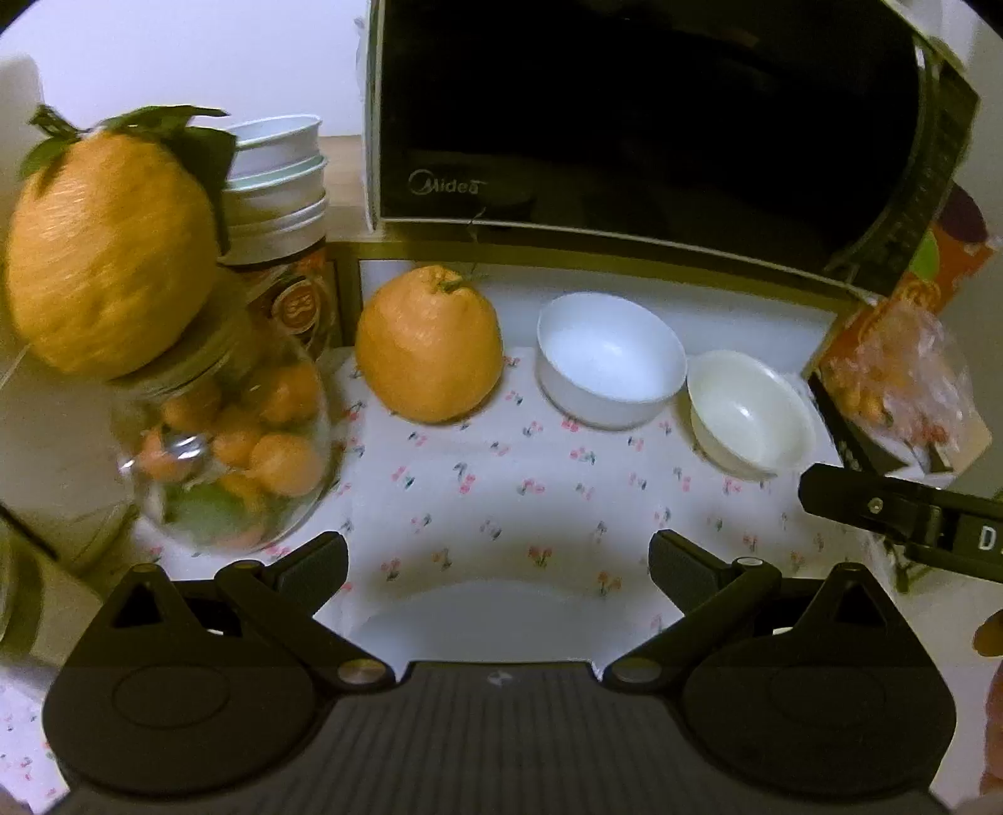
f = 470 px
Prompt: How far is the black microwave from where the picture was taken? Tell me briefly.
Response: I'd estimate 20.9cm.

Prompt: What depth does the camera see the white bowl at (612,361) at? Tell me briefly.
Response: 35.7cm from the camera.

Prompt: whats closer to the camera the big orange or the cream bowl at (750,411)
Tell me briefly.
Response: The closer one is the big orange.

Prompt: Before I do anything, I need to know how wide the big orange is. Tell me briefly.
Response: It's about 9.1cm across.

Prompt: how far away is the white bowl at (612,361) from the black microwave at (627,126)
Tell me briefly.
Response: They're about 18.7cm apart.

